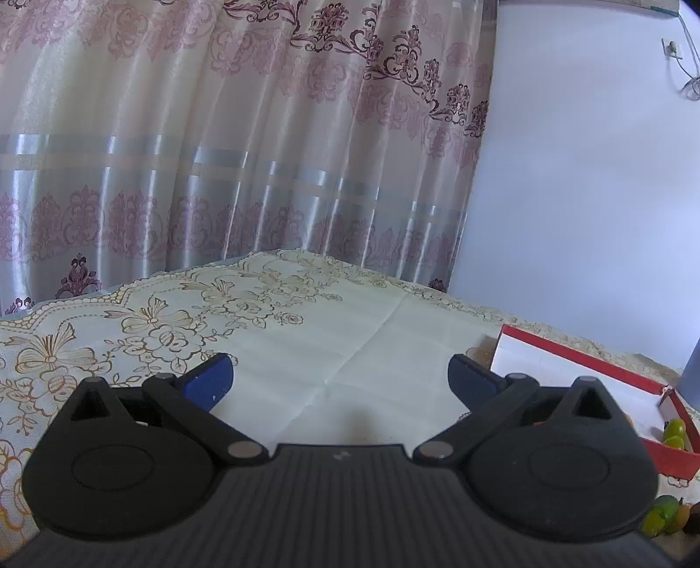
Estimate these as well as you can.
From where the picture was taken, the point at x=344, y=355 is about 32.8 centimeters away.
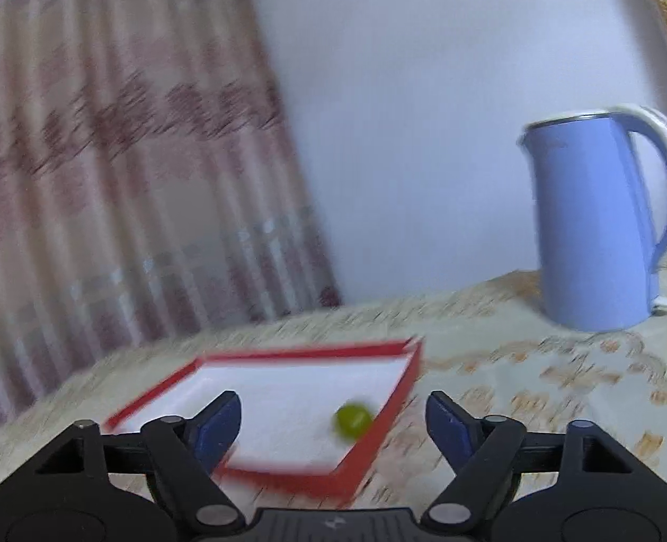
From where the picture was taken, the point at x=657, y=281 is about 32.8 centimeters away.
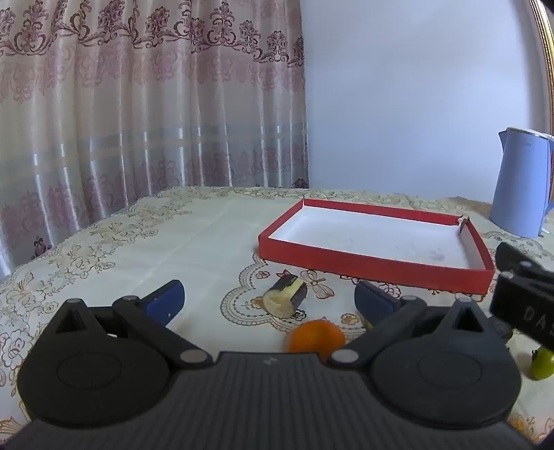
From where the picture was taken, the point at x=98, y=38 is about 53.5 centimeters away.
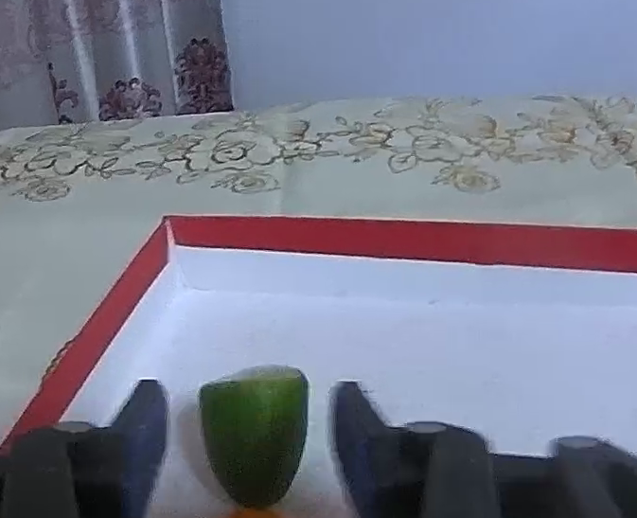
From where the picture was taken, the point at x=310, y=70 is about 113.6 centimeters away.
